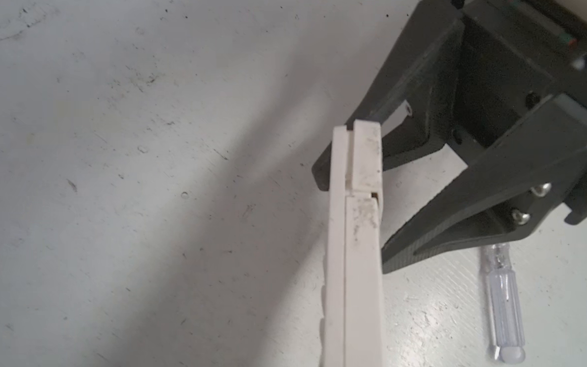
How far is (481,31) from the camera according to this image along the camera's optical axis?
4.73 inches

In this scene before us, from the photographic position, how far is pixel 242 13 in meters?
0.250

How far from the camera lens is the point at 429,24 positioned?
13.0 cm

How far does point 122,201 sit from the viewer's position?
17.9cm

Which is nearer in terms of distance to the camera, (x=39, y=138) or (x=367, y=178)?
(x=367, y=178)

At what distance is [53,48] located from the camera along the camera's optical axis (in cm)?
20.7

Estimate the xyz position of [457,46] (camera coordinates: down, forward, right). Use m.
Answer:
(-0.048, 0.131, 0.064)

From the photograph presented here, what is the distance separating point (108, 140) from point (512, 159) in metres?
0.186

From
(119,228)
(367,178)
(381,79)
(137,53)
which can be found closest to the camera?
(367,178)

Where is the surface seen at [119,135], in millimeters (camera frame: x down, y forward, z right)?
(-20, 194, -88)

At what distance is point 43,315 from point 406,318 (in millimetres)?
177

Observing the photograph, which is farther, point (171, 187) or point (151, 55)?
point (151, 55)

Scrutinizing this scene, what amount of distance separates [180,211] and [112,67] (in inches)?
3.37

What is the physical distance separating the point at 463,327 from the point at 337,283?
0.162 metres

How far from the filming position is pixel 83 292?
0.157 meters

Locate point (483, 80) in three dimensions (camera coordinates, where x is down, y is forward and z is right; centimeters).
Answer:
(-3.7, 12.8, 7.4)

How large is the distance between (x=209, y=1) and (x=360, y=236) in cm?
21.4

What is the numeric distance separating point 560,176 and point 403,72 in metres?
0.063

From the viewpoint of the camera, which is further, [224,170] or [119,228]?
[224,170]

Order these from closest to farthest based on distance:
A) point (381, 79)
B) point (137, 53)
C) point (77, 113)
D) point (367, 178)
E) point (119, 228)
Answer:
1. point (367, 178)
2. point (381, 79)
3. point (119, 228)
4. point (77, 113)
5. point (137, 53)

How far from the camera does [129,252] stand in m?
0.168

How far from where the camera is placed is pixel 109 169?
0.606 ft

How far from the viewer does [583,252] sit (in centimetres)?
23.8
